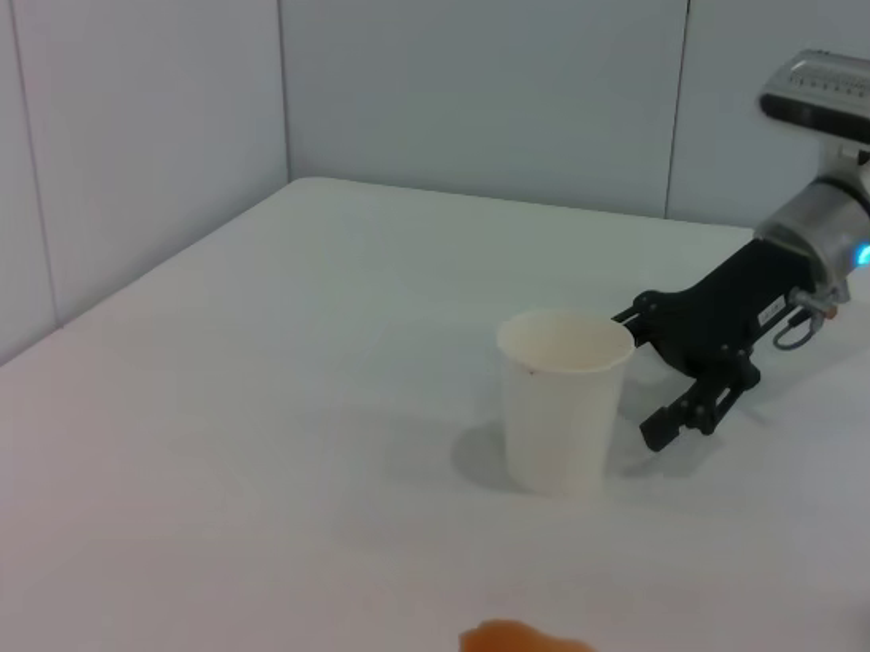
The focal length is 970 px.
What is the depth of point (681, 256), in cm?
84.9
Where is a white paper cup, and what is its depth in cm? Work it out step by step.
Pixel: (543, 420)
Edges: (566, 310), (566, 495)
Size in pixels = 495 - 310 = 185 px
Real size ≈ 9.6 cm
Depth = focal length · real size / size in pixels = 970 · 9.6 / 185 = 50.3 cm
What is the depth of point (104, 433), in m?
0.534
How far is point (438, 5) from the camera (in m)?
0.885
